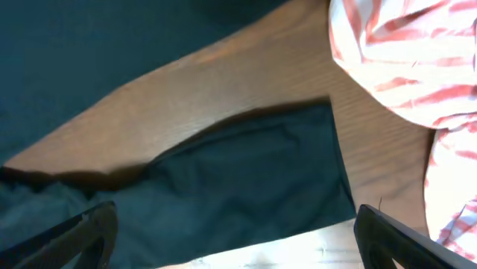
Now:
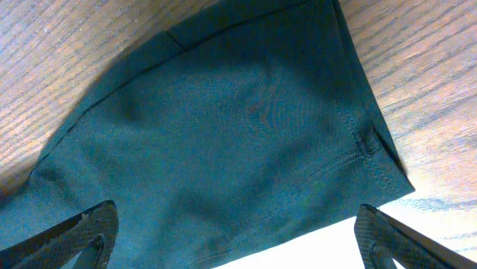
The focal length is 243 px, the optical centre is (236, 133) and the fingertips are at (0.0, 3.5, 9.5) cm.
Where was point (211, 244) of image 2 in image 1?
[243, 232]
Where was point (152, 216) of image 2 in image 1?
[212, 207]
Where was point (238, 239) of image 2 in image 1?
[260, 232]
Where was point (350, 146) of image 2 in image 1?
[330, 188]
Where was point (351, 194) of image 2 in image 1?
[327, 214]
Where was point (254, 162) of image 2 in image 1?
[281, 186]
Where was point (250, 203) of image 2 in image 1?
[272, 211]
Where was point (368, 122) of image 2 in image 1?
[340, 177]
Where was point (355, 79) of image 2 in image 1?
[336, 156]
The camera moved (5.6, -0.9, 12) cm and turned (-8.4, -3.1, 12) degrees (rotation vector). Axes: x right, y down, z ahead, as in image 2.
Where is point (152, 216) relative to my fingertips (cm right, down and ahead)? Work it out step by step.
In image 1: (212, 207)
Lens distortion: small
With the camera's turn undone = (212, 207) rotated by (8.4, 3.1, -12) degrees = (237, 171)
Disparity in x = 237 − 152 = 85 px
Pixels from centre = 237 − 236 = 1 px
Depth = (focal length × move right − pixels from centre × move ahead) / disparity = (243 × 5.6 − 1 × 12) / 85 = (1360.8 − 12) / 85 = 1348.8 / 85 = 15.9 cm
Right of the camera = (x − centre x) × depth / focal length = (152 − 236) × 15.9 / 243 = -5.5 cm
Down from the camera = (y − centre y) × depth / focal length = (216 − 133) × 15.9 / 243 = 5.4 cm
From the fingertips = (right, down, depth) − fingertips = (-5.5, 5.4, 15.9) − (0.0, 3.5, 9.5) = (-5.5, 1.9, 6.4) cm
Between the fingers? no
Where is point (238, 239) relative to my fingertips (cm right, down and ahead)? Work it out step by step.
In image 1: (260, 232)
Lens distortion: small
With the camera's turn undone = (260, 232) rotated by (8.4, 3.1, -12) degrees = (288, 185)
Disparity in y = 185 − 239 = -54 px
Pixels from centre = 185 − 133 = 52 px
Depth = (focal length × move down − pixels from centre × move ahead) / disparity = (243 × (-0.9) − 52 × 12) / (-54) = (-218.7 − 624) / (-54) = -842.7 / (-54) = 15.6 cm
Right of the camera = (x − centre x) × depth / focal length = (238 − 236) × 15.6 / 243 = 0.1 cm
Down from the camera = (y − centre y) × depth / focal length = (239 − 133) × 15.6 / 243 = 6.8 cm
From the fingertips = (right, down, depth) − fingertips = (0.1, 6.8, 15.6) − (0.0, 3.5, 9.5) = (0.1, 3.3, 6.1) cm
Between the fingers? no
